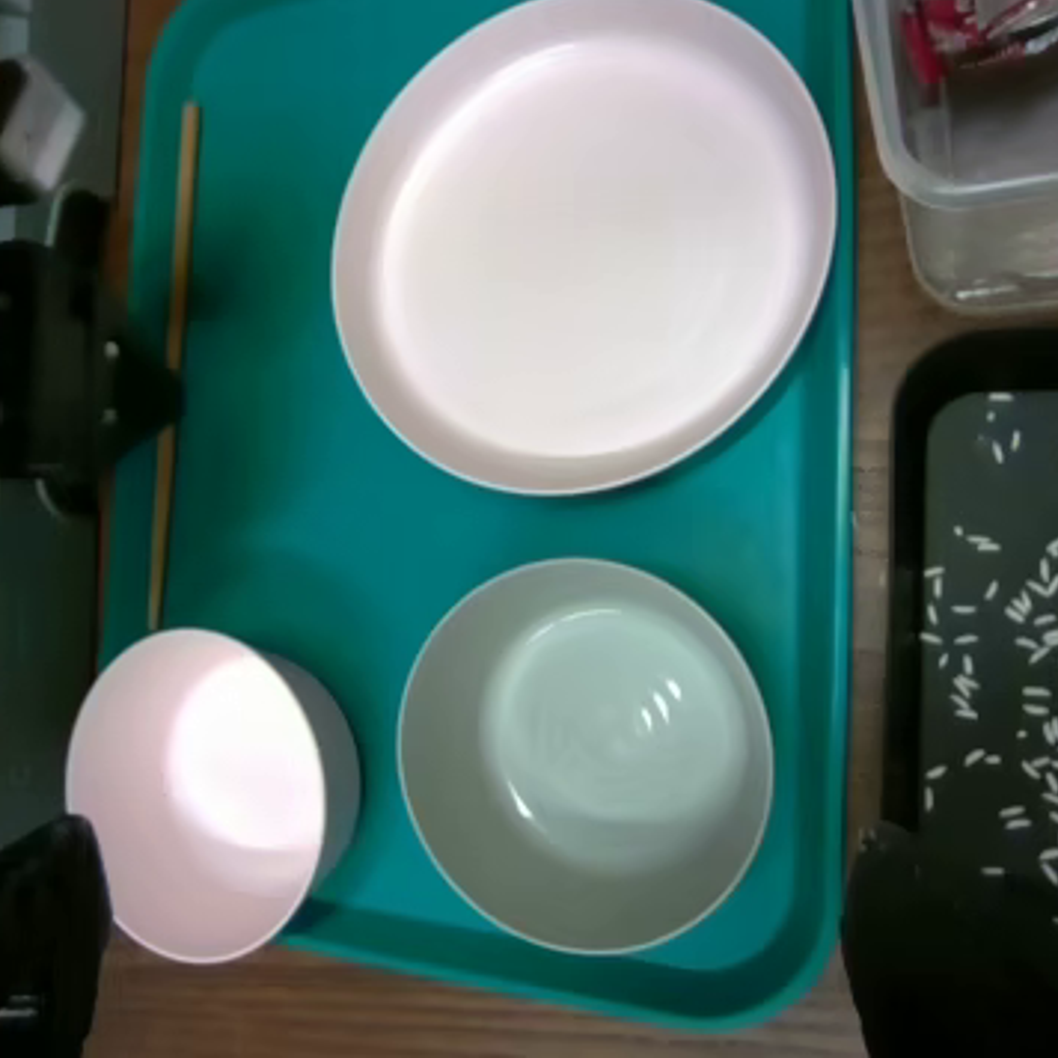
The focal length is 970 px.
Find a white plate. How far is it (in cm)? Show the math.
Position in the image: (586, 236)
Edge pixels: (337, 240), (833, 240)
Apparent size = 833 - 337 = 496 px
True size ≈ 18.6 cm
Depth = focal length · true size / apparent size = 970 · 18.6 / 496 = 36.4 cm
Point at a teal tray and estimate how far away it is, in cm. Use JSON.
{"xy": [337, 539], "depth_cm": 39.5}
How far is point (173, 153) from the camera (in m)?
0.447
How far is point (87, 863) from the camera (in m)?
0.092
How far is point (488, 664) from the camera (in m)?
0.348
